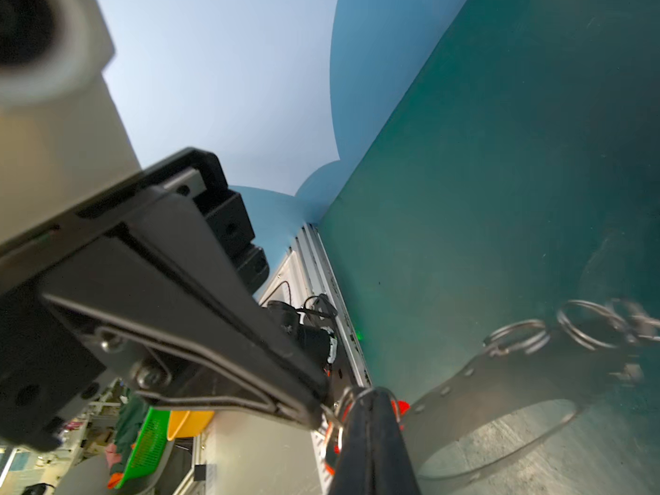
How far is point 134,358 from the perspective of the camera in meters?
0.111

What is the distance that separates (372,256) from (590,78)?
358mm

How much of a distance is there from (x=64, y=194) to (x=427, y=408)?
371mm

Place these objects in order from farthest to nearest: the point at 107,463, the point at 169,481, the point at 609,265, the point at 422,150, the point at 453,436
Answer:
the point at 107,463, the point at 169,481, the point at 422,150, the point at 453,436, the point at 609,265

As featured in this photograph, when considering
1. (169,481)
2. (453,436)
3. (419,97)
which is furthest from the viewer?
(169,481)

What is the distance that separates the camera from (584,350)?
0.823 feet

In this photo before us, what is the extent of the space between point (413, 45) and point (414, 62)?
1.09 inches

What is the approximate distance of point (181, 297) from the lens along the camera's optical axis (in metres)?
0.091

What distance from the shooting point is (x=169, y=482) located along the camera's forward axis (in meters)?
1.184

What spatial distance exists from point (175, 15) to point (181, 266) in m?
0.573

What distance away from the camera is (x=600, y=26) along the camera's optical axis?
1.023 feet

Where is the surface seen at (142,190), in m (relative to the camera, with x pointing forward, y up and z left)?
(0.107, 0.017, 0.058)

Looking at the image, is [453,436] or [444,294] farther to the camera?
[444,294]

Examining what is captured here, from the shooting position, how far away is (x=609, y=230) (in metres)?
0.256

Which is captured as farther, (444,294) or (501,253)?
(444,294)

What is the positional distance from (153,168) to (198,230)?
35 millimetres

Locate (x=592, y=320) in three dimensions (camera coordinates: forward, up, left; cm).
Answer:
(25.1, -6.0, -22.7)

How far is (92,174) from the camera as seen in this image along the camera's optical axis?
10.6 cm

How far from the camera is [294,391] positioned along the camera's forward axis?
0.084 meters

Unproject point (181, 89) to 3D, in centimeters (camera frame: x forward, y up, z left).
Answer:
(56.6, 25.7, 25.1)

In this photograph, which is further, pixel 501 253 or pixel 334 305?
pixel 334 305

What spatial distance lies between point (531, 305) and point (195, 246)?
0.315 m

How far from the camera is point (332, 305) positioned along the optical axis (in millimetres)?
573
